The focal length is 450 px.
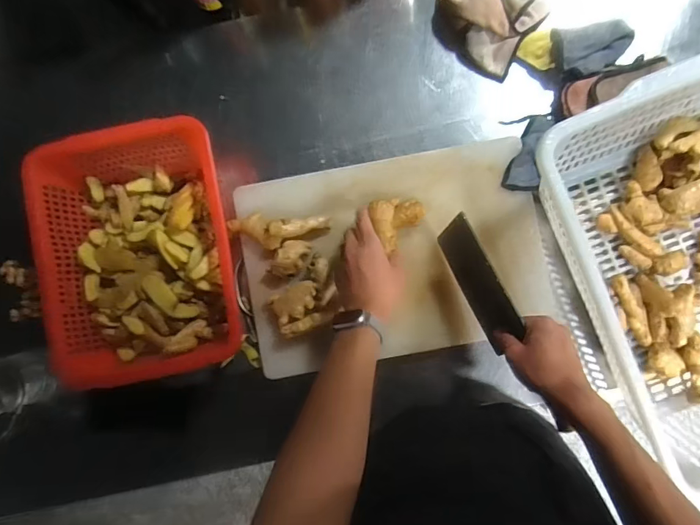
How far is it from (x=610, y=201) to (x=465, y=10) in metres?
0.365

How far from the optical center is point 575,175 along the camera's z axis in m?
0.658

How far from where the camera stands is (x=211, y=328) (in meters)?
0.685

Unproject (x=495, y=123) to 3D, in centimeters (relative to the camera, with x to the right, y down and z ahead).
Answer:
(23.2, -22.1, 69.8)

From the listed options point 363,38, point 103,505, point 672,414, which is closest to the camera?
point 672,414

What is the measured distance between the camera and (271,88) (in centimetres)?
75.1

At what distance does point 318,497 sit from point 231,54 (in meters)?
0.686

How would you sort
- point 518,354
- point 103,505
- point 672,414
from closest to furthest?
point 518,354, point 672,414, point 103,505

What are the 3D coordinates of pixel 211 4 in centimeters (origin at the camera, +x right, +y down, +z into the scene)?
(-21.6, -40.9, 74.5)

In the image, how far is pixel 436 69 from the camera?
0.708 meters

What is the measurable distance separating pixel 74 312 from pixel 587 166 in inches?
30.88

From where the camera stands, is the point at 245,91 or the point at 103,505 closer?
the point at 245,91

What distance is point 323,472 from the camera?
0.379m

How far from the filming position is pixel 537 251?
0.651 m

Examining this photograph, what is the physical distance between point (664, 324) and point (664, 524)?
0.330 meters

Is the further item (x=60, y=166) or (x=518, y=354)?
(x=60, y=166)

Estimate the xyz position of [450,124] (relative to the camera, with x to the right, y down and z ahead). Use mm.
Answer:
(161, -219, 703)

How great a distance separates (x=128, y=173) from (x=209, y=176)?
0.196m

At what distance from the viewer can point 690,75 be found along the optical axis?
1.661 ft

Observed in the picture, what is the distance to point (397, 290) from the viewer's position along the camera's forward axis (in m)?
0.576

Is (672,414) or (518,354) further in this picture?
(672,414)

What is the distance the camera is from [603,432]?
1.384 feet
